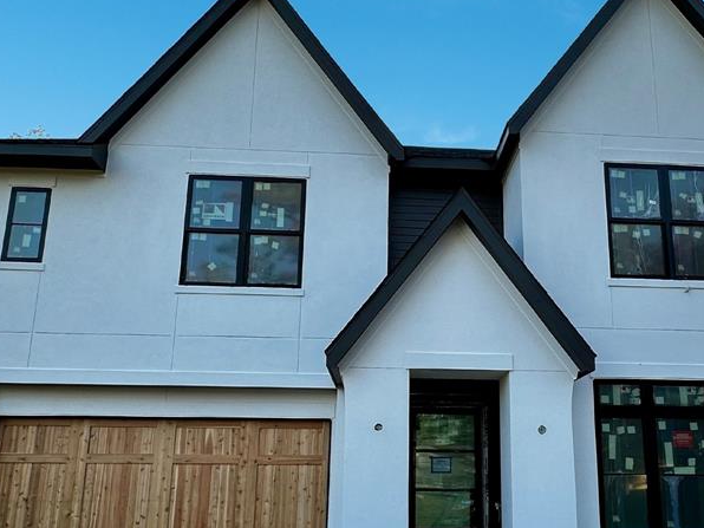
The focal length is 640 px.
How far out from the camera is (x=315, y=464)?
8.67 m

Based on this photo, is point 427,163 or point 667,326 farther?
point 427,163

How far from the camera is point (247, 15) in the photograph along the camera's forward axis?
10573mm

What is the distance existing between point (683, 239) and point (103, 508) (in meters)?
8.97

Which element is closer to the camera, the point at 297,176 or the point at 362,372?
the point at 362,372

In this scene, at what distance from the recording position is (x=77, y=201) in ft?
32.0

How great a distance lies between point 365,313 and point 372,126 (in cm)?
334

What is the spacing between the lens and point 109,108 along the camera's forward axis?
992 cm

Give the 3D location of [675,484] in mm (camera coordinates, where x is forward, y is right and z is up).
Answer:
(7717, 4263, -2907)

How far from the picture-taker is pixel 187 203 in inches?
383

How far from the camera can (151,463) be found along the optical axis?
8.79 metres

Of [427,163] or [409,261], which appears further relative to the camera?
[427,163]

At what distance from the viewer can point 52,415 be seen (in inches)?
358

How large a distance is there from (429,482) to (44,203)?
686 centimetres

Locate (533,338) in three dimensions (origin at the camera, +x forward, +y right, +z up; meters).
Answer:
(7.71, 2.28, -0.94)

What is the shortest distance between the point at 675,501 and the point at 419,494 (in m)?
3.45

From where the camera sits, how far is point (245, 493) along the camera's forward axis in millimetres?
8587

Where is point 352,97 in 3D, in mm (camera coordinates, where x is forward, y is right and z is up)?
(9836, 54, 2442)

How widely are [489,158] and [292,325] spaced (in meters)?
4.14

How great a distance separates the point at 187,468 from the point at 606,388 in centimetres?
582

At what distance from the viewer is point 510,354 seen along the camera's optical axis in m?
7.67
